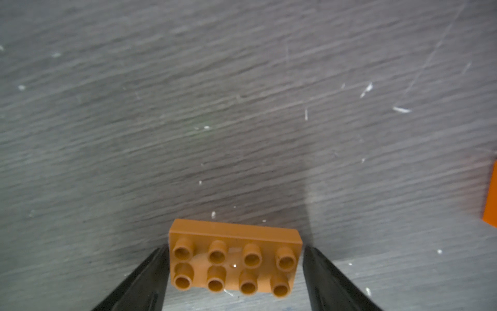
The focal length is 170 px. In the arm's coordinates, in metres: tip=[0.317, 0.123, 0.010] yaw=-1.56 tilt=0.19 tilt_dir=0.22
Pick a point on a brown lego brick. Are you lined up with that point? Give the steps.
Brown lego brick: at (233, 263)
Going straight down, the gripper lands at: (243, 255)
Error right in the image ≈ -0.004 m
Error up in the image ≈ 0.004 m
Image right, in the arm's axes = (cos(yaw), sin(yaw)) = (cos(-1.56), sin(-1.56)) = (0.011, -1.000)
Image up, in the arm's axes = (-sin(yaw), cos(yaw)) = (1.000, 0.011)
Move = error right · image right + error up · image up = -0.004 · (0.011, -1.000) + 0.004 · (1.000, 0.011) = (0.004, 0.004) m
Target = tip + move = (0.317, 0.123) + (0.004, 0.004) = (0.321, 0.127) m
Distance to move = √(0.004² + 0.004²) = 0.006 m
Lined up (within 0.02 m)? 0.006 < 0.02, so yes
